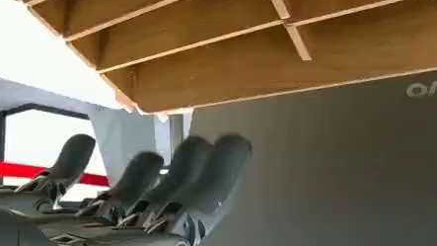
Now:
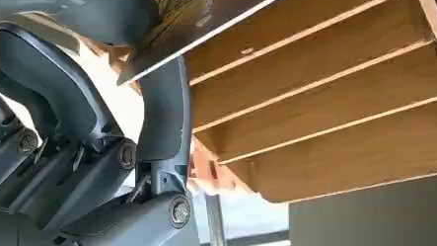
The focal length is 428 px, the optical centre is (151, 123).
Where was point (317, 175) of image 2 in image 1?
[183, 89]
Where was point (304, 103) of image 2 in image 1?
[169, 20]
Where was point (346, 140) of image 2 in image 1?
[211, 60]
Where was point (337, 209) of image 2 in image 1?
[228, 127]
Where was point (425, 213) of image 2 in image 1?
[294, 135]
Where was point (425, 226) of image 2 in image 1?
[291, 146]
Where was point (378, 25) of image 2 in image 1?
out of view
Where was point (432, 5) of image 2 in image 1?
out of view
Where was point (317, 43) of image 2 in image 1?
out of view
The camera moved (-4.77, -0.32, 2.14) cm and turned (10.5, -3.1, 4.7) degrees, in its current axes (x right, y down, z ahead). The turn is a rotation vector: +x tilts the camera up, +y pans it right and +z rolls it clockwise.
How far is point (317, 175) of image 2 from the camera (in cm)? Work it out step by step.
In image 1: (183, 89)
Lens distortion: small
With the camera's turn undone = (183, 89) rotated by (-10.5, 3.1, -4.7) degrees = (207, 164)
Parallax in x = 207 - 317 = -110 px
Pixels from centre = 207 - 151 = 56 px
Depth = (focal length * move right - pixels from centre * move ahead) / parallax = (428 * (-4.77) - 56 * 2.14) / (-110) = (-2041.56 - 119.84) / (-110) = -2161.4 / (-110) = 19.6 cm
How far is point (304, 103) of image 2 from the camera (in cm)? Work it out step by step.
In image 1: (169, 20)
Lens distortion: small
With the camera's turn undone = (169, 20) rotated by (-10.5, 3.1, -4.7) degrees = (186, 98)
Parallax in x = 186 - 304 = -118 px
Pixels from centre = 186 - 151 = 35 px
Depth = (focal length * move right - pixels from centre * move ahead) / parallax = (428 * (-4.77) - 35 * 2.14) / (-118) = (-2041.56 - 74.9) / (-118) = -2116.46 / (-118) = 17.9 cm
